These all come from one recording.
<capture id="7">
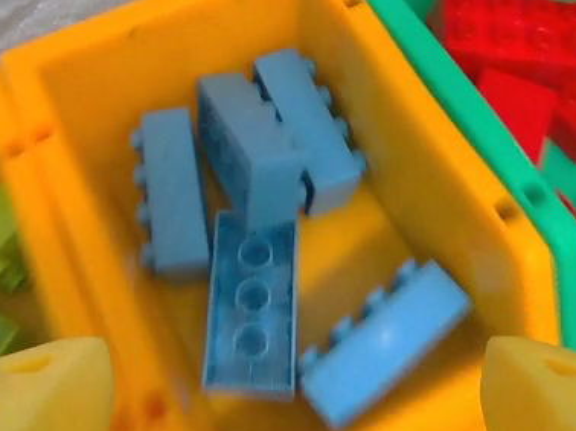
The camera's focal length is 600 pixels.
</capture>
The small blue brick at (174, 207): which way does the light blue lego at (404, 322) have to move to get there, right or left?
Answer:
Left.
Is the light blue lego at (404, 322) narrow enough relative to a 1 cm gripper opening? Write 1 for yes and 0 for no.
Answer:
0
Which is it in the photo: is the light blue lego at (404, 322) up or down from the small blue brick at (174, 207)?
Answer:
Down.
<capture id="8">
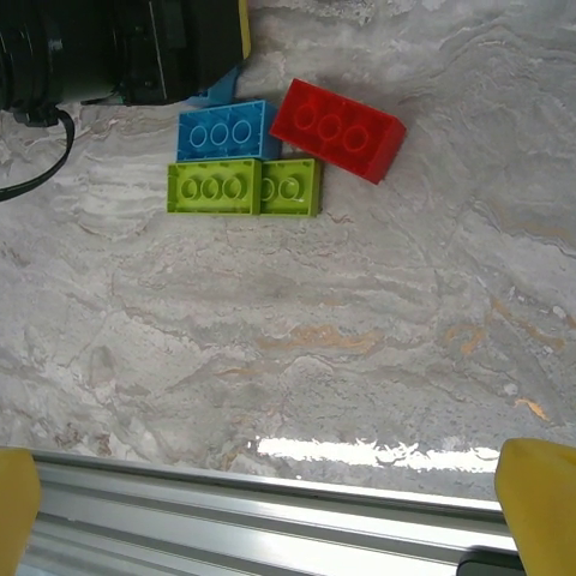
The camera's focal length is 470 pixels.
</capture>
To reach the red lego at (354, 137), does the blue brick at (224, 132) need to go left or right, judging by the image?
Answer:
Right.
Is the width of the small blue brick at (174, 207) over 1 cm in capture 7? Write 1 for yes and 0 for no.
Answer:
1
